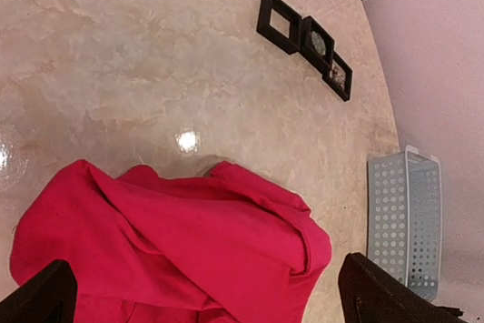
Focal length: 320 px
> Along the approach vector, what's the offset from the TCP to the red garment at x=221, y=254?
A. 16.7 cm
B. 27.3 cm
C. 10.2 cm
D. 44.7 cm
C
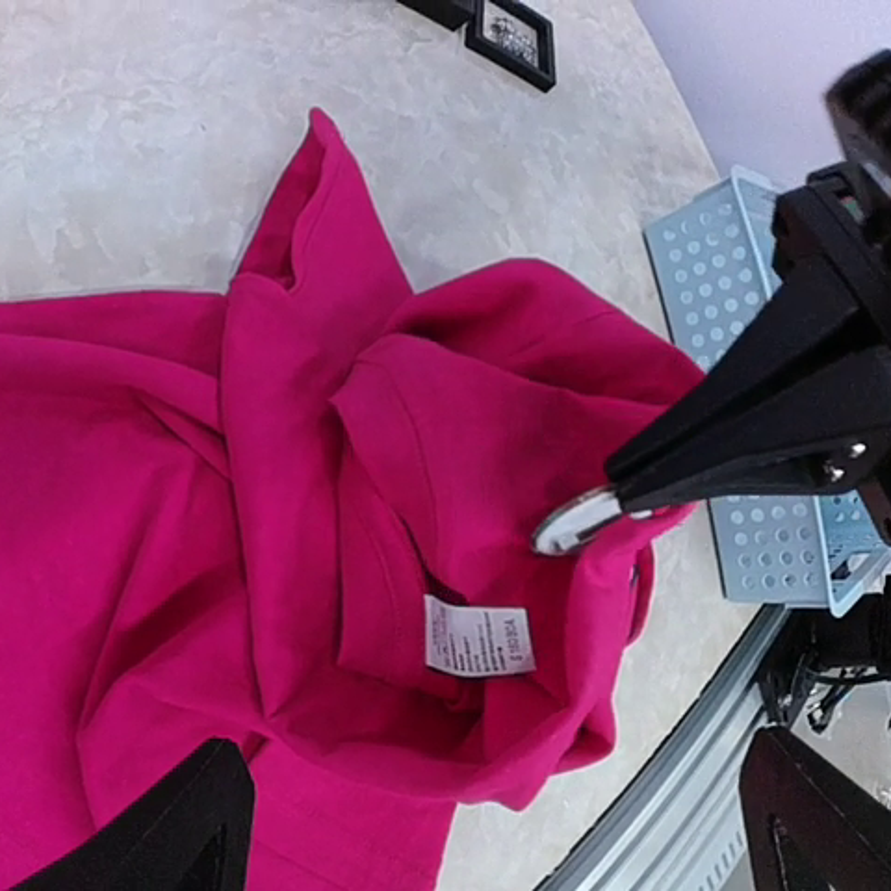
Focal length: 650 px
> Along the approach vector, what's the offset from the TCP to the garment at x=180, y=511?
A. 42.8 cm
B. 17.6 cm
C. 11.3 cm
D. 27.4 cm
C
